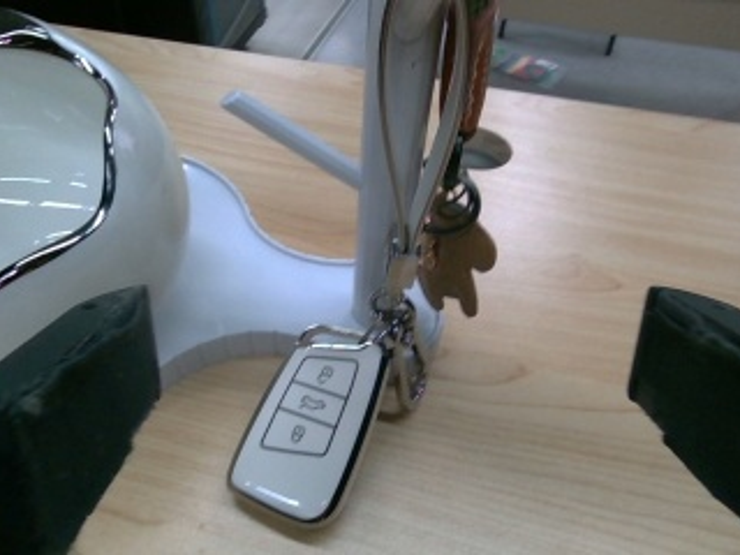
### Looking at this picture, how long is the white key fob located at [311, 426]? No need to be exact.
0.06 metres.

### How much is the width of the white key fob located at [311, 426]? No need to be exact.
0.04 metres.

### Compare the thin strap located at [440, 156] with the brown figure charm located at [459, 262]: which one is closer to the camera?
The thin strap.

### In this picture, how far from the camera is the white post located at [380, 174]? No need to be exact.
0.16 metres.

